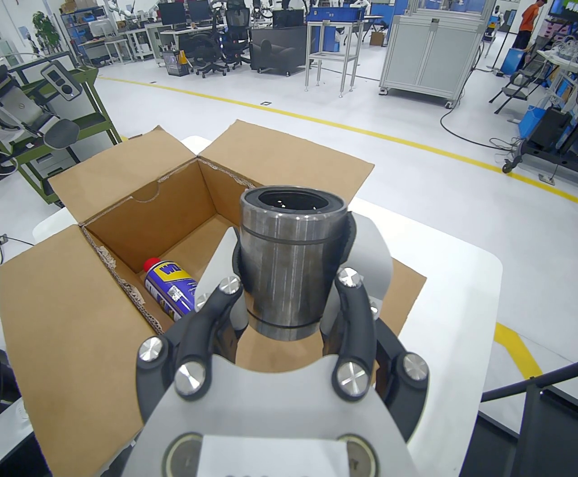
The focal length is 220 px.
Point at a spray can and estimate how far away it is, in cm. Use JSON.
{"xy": [170, 287], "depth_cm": 34.0}
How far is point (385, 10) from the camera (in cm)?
454.3
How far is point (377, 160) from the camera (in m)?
1.808
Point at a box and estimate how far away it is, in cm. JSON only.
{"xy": [113, 190], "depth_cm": 35.5}
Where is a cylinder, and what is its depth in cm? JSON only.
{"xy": [289, 266], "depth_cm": 9.0}
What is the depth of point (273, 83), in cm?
342.7
